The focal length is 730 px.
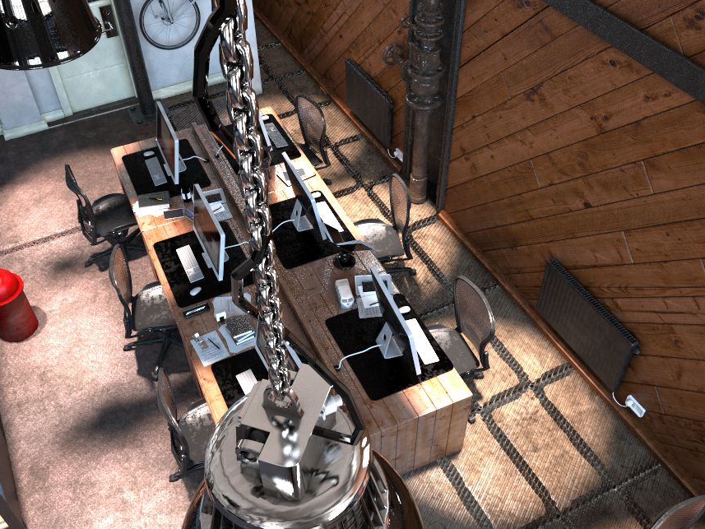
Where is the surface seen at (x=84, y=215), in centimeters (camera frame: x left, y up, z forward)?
(251, 46, 676)

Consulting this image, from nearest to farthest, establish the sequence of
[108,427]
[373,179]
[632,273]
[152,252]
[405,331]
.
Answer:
[405,331], [632,273], [108,427], [152,252], [373,179]

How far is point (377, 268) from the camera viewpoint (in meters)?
6.10

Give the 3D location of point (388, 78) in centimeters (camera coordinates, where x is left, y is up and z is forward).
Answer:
(-38, 196, 775)

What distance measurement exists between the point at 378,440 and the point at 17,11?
3591 mm

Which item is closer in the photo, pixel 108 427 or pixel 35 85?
pixel 108 427

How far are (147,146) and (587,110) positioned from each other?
14.2ft

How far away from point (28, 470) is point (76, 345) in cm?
125

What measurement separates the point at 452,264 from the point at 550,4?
278cm

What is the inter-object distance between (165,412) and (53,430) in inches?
65.2

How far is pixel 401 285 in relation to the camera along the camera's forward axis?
6.98 m

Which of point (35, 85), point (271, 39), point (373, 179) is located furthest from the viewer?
point (271, 39)

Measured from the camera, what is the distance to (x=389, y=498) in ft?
3.18

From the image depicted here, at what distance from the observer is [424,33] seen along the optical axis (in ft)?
21.2

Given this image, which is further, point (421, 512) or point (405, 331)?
point (421, 512)

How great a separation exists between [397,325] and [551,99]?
205 cm

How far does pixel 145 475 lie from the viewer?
5558 millimetres

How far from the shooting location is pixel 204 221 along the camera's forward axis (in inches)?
234

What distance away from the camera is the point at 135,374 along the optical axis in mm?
6243

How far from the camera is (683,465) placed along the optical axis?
549 centimetres

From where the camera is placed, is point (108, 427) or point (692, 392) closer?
point (692, 392)

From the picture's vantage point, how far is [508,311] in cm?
673

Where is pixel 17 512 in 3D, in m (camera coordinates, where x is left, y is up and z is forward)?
(2.46, -1.83, 5.25)
